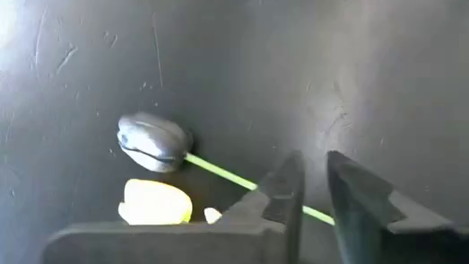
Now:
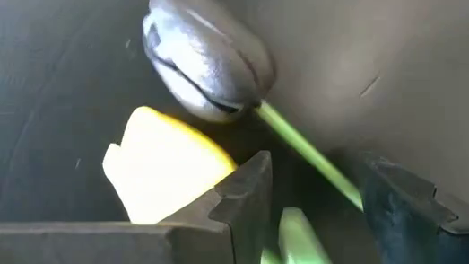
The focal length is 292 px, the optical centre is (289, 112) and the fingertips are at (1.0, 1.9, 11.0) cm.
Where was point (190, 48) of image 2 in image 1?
[142, 137]
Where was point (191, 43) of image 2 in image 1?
[142, 135]
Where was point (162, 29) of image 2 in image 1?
[127, 134]
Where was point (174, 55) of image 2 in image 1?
[135, 144]
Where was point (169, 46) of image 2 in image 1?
[132, 140]
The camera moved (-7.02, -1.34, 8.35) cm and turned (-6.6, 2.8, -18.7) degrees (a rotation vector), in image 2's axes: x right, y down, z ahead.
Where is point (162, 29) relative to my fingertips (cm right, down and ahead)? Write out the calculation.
Match in image 1: (127, 134)
Lens distortion: too large to triangulate
Depth by eye ≈ 9.6 cm
Right of the camera = (x - centre x) * depth / focal length = (162 - 289) * 9.6 / 292 = -4.2 cm
Down from the camera = (y - centre y) * depth / focal length = (29 - 112) * 9.6 / 292 = -2.7 cm
From the fingertips = (right, down, depth) - fingertips = (-4.2, -2.7, 9.6) - (1.0, 1.9, 11.0) = (-5.2, -4.6, -1.4) cm
Between the fingers? no
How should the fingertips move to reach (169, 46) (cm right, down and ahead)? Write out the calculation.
Match in image 1: (132, 140)
Lens distortion: too large to triangulate
Depth by eye ≈ 9.6 cm
Right of the camera = (x - centre x) * depth / focal length = (169 - 289) * 9.6 / 292 = -3.9 cm
Down from the camera = (y - centre y) * depth / focal length = (46 - 112) * 9.6 / 292 = -2.2 cm
From the fingertips = (right, down, depth) - fingertips = (-3.9, -2.2, 9.6) - (1.0, 1.9, 11.0) = (-4.9, -4.1, -1.4) cm
Between the fingers? no
